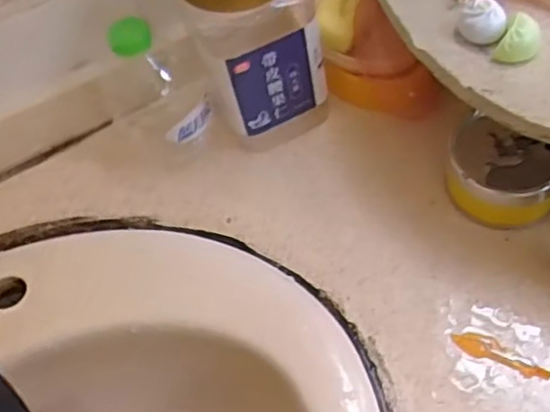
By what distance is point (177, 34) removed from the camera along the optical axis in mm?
631

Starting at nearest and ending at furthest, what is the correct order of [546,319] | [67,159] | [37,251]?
[546,319] → [37,251] → [67,159]

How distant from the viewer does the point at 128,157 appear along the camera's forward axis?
25.09 inches

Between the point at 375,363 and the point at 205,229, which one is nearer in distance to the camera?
the point at 375,363

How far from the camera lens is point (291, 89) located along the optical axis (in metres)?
0.575

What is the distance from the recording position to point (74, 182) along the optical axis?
63.2 cm

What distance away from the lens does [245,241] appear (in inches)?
22.37

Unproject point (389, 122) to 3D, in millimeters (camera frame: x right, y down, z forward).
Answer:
(108, -78, 607)

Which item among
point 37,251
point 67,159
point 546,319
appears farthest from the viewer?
point 67,159

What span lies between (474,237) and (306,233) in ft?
0.468

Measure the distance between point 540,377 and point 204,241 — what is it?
0.288 meters

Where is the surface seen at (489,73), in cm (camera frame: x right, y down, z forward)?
(14.8, -9.2, 43.9)

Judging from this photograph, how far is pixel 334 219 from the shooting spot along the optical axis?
56.6cm

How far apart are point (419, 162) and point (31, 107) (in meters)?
0.344

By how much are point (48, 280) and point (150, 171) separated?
0.131 m

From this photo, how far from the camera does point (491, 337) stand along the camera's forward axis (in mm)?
482

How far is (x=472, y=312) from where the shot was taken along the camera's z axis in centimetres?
49.6

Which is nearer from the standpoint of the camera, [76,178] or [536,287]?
[536,287]

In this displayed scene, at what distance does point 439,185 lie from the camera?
1.856 ft

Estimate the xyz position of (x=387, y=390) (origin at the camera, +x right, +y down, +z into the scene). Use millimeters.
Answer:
(84, 137, 472)

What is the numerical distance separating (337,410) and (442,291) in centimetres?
12.9

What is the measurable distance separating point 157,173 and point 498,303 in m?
0.324
